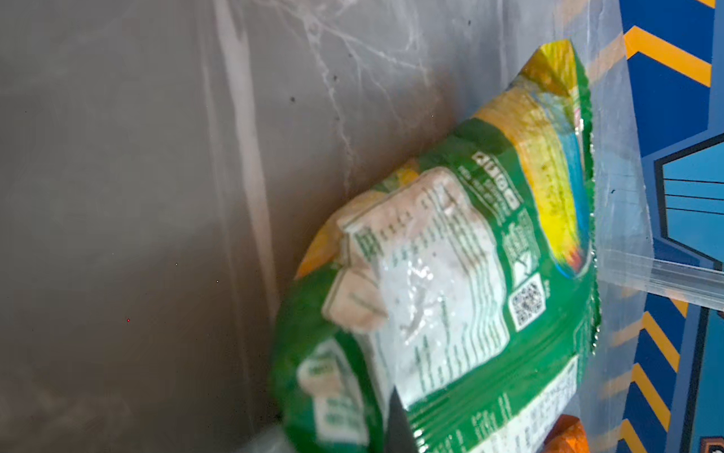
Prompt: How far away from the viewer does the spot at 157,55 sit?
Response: 6.3 centimeters

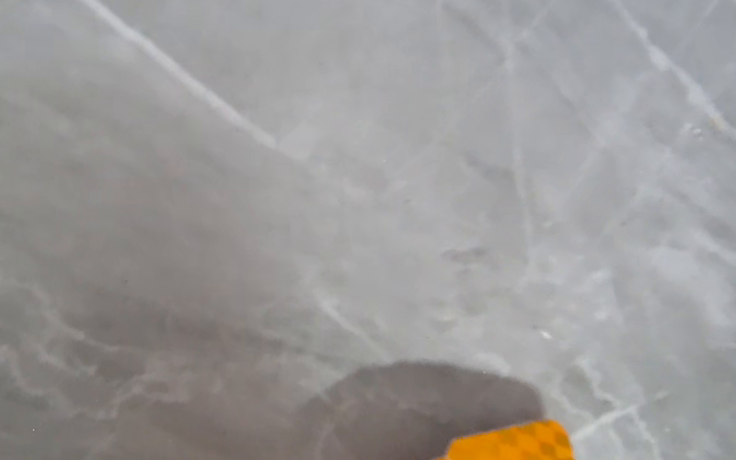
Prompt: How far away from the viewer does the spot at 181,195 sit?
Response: 8.8 centimeters

